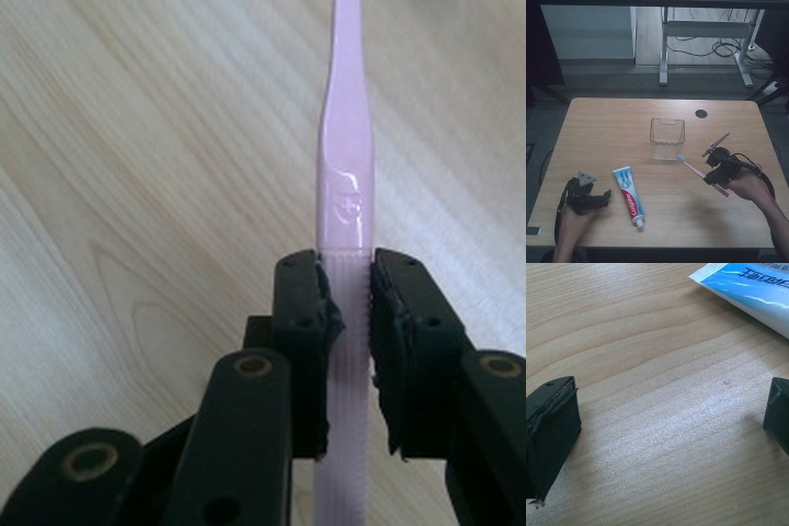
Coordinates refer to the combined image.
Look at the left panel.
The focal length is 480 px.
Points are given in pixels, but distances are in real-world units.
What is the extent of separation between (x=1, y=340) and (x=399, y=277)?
181mm

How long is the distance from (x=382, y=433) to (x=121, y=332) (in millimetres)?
112

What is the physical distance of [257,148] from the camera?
0.645 feet

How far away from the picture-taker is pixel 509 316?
18.1cm

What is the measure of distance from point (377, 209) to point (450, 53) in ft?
0.23

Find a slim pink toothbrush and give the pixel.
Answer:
[345,187]

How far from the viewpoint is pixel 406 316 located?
7.8cm

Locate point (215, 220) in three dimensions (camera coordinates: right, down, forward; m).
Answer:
(-0.019, -0.017, 0.197)

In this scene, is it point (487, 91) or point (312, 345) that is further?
point (487, 91)

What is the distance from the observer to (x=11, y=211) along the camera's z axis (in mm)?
209

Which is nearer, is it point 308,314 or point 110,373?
point 308,314

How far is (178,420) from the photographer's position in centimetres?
19.5

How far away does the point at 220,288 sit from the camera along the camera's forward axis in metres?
0.20

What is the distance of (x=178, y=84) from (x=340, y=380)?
6.00 inches

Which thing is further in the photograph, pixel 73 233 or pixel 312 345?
pixel 73 233

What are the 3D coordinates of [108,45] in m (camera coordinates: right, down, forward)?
(-0.065, -0.092, 0.207)

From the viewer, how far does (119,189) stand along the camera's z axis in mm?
203

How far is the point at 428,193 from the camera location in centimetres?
18.7
